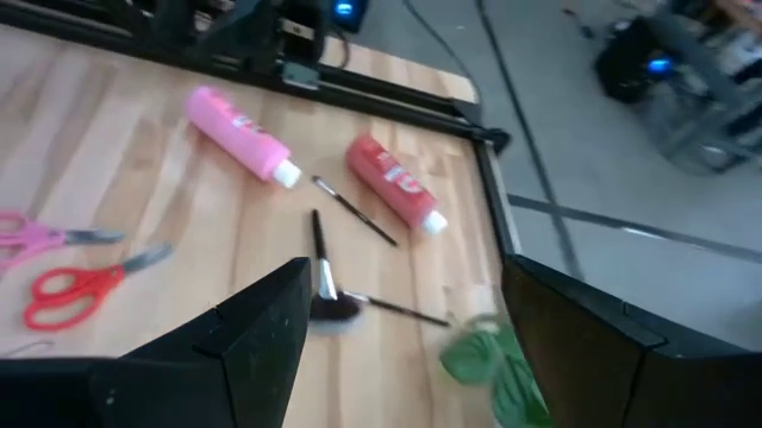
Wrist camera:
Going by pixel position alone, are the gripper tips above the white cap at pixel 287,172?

No.

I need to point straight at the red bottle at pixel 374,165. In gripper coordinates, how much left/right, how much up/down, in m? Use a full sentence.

The alignment correction needed for the red bottle at pixel 374,165 in gripper coordinates is 0.018 m left and 0.068 m down.

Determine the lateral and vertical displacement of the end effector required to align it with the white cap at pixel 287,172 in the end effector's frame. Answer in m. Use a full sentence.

In gripper coordinates, pointing the fingers straight at the white cap at pixel 287,172 calls for a shift of 0.121 m left and 0.065 m down.

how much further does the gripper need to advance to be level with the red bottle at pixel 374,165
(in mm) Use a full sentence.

Along where the gripper points, the separation between its tips and the red bottle at pixel 374,165 is 405 mm.

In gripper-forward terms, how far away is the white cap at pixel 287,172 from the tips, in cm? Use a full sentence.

The approach depth from the fingertips to the white cap at pixel 287,172 is about 35.7 cm.

